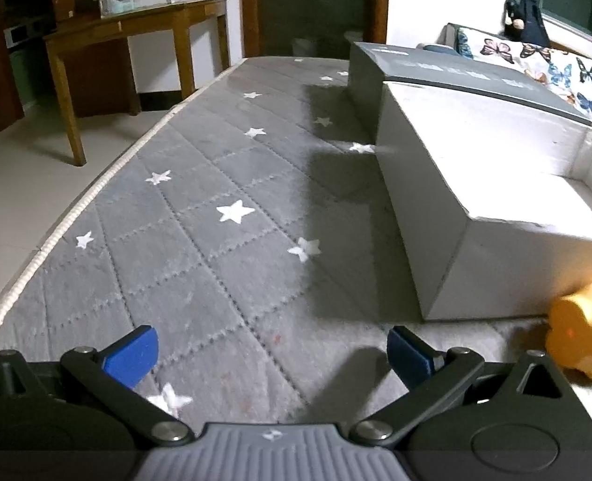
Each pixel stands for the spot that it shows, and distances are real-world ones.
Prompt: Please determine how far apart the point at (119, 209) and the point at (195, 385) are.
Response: I'd say 0.5 feet.

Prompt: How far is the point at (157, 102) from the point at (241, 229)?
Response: About 8.0 feet.

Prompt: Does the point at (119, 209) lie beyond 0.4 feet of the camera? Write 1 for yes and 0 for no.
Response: 1

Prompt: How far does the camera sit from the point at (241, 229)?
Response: Close to 0.7 feet.

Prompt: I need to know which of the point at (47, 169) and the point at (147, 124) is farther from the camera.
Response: The farther one is the point at (147, 124).

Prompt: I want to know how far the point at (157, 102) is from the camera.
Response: Roughly 7.4 feet from the viewpoint.

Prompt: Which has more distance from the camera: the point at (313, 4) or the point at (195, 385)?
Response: The point at (313, 4) is farther.

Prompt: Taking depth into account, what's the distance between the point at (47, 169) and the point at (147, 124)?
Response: Best guess: 2.4 feet.

